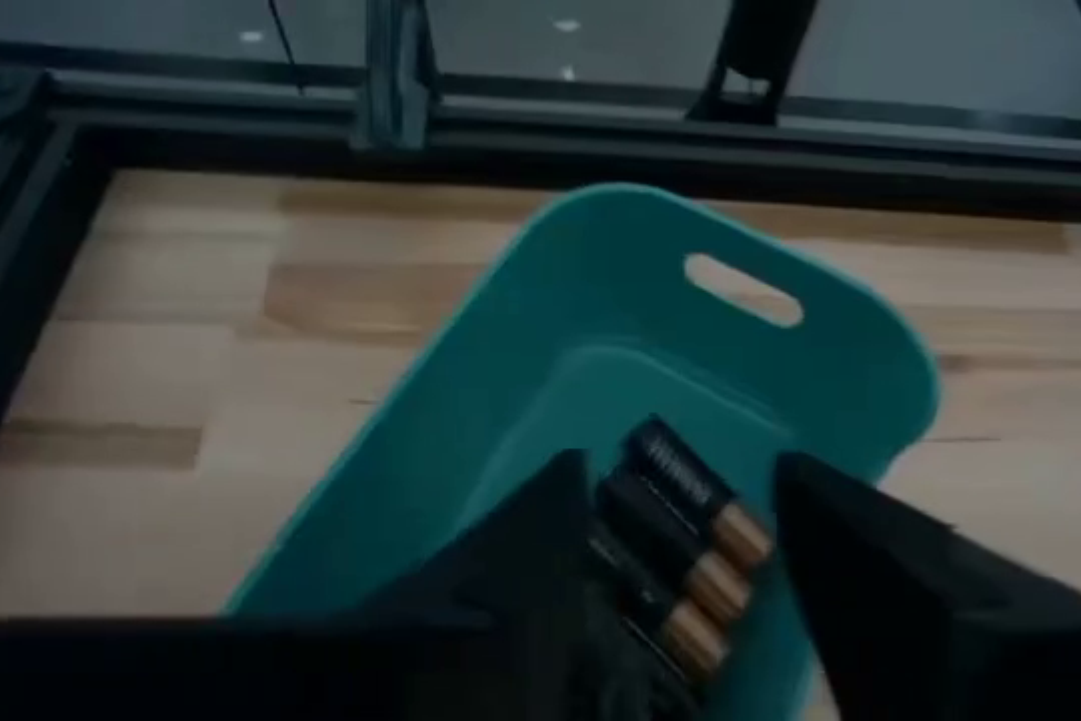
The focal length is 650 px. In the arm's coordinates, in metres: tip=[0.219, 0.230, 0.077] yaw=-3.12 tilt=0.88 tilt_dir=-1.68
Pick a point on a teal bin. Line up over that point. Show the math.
Teal bin: pixel (579, 301)
Where the gripper would land: (623, 561)
Gap right in the picture ≈ -0.014 m
Gap up in the picture ≈ 0.070 m
Picture right, in the arm's axes = (cos(yaw), sin(yaw)) = (cos(-3.12), sin(-3.12)) = (-1.000, -0.022)
Picture up, in the arm's axes = (-sin(yaw), cos(yaw)) = (0.022, -1.000)
Move = gap right · picture right + gap up · picture up = -0.014 · (-1.000, -0.022) + 0.070 · (0.022, -1.000) = (0.016, -0.070) m
Target = tip + move = (0.219, 0.230) + (0.016, -0.070) = (0.235, 0.160) m
Length of the move = √(0.016² + (-0.070)²) = 0.072 m
Lined up before moving (within 0.02 m)? 0.072 ≥ 0.02, so no
